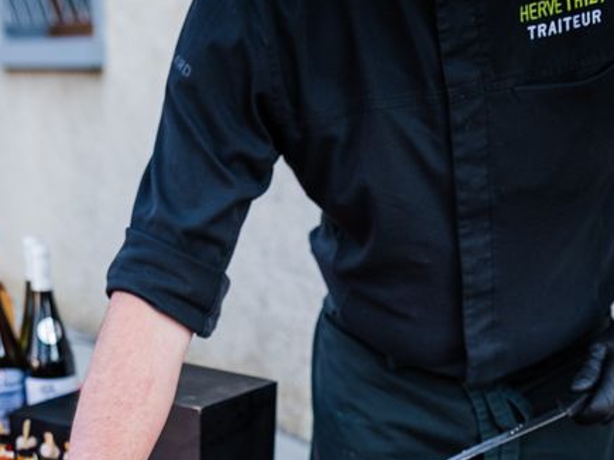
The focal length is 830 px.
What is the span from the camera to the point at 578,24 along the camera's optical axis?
1.35 meters

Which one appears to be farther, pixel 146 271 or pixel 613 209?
pixel 613 209

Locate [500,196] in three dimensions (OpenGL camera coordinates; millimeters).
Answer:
(314, 54, -1359)

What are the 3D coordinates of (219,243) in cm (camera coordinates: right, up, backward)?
(-13, -2, -125)

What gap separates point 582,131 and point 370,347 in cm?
54

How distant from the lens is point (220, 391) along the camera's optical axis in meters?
1.41

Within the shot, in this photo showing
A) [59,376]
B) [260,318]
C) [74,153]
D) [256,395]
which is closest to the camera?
[256,395]

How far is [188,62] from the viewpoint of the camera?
1271 millimetres

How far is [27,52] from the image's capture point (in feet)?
16.2

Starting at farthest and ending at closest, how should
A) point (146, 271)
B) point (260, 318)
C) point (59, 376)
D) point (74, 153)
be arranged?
point (74, 153) → point (260, 318) → point (59, 376) → point (146, 271)

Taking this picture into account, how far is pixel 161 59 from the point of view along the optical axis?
4.01 meters

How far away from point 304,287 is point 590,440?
2.07 meters

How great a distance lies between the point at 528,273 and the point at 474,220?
139 mm

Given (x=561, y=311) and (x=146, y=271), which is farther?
(x=561, y=311)

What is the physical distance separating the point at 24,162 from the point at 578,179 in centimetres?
453

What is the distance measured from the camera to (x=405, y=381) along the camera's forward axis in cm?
150

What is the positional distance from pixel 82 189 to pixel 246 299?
150 centimetres

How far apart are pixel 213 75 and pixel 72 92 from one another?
3.72 m

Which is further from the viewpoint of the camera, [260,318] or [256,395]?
[260,318]

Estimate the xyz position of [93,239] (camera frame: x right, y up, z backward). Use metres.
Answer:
(-1.23, -0.05, -4.74)

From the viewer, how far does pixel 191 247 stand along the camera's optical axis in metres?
1.22

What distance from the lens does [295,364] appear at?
3644 mm

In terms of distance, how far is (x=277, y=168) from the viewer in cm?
355
